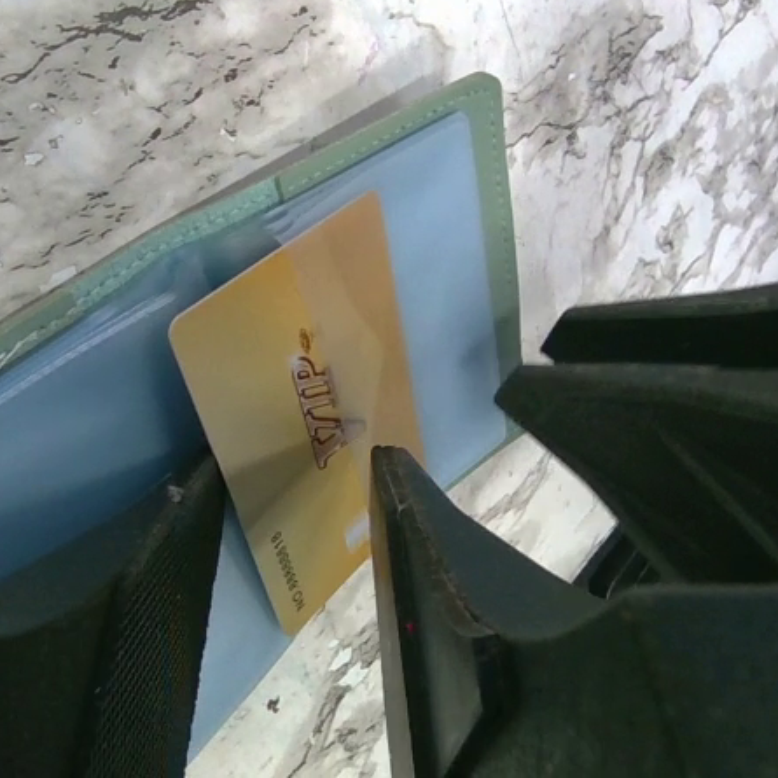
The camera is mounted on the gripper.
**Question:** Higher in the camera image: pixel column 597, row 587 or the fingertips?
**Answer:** The fingertips.

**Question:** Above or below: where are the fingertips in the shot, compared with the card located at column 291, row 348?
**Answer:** Below.

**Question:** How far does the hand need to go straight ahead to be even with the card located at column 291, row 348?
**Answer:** 1.2 cm.

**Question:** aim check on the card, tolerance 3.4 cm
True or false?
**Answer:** True.

